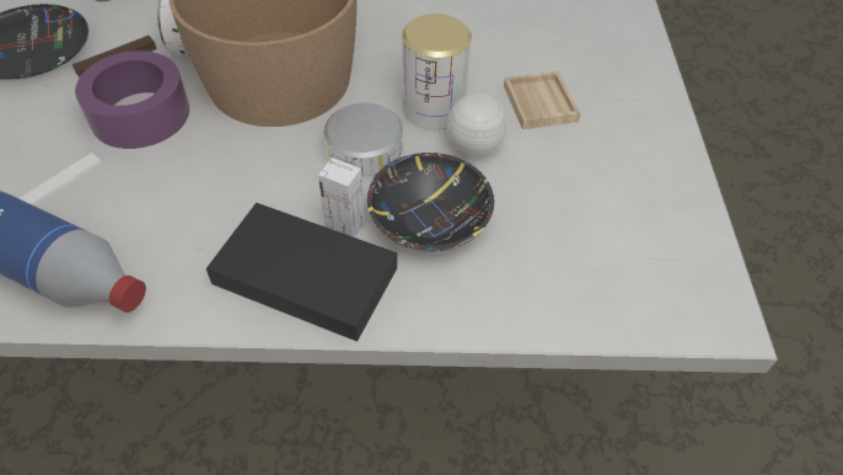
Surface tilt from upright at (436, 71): 0°
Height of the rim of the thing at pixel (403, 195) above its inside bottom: 3.1 centimeters
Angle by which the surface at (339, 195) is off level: 90°
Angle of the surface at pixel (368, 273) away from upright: 90°
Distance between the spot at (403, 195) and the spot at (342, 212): 8.2 centimeters
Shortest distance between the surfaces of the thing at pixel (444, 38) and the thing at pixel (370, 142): 2.3 centimeters
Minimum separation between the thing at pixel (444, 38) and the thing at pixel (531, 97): 5.6 centimeters
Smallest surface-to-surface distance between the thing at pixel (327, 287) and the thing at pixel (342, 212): 1.3 centimeters
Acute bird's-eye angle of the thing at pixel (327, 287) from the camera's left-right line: 23°
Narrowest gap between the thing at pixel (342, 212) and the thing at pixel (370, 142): 5.2 centimeters
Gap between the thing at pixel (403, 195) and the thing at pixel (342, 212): 0.4 centimeters
